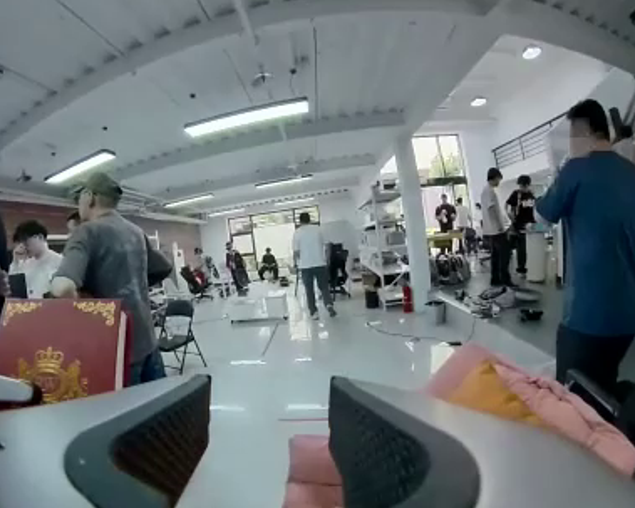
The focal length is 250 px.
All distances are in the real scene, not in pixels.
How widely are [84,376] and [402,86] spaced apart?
3.436 metres

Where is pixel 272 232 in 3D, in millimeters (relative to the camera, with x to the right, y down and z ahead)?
(-855, -419, 4751)

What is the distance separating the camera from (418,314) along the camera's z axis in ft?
11.932

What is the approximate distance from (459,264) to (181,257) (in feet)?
16.543

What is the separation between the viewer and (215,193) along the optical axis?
438.9cm

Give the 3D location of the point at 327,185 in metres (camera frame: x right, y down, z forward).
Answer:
(0.211, -1.325, 4.835)

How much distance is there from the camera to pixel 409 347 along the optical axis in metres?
2.659

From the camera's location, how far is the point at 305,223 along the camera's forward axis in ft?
12.367

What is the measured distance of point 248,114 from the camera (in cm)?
206.9

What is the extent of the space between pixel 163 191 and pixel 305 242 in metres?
3.034

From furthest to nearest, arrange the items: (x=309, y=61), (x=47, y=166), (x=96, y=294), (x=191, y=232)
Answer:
(x=191, y=232), (x=47, y=166), (x=309, y=61), (x=96, y=294)

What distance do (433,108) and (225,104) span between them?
2.345 m

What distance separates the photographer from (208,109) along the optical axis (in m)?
2.465

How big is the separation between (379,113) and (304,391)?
11.521ft

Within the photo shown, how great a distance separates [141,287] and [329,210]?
4.276 m

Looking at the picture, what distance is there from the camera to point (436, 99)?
2.488m

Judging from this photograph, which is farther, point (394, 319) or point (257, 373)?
point (394, 319)

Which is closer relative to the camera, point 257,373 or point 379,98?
point 257,373

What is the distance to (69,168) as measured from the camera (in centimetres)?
203.9

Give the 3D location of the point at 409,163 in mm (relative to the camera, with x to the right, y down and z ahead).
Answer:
(1404, -1342, 3674)

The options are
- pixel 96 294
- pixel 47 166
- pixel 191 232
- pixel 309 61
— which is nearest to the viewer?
pixel 96 294

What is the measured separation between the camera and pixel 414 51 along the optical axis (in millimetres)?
2004

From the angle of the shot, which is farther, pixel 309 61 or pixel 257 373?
pixel 257 373
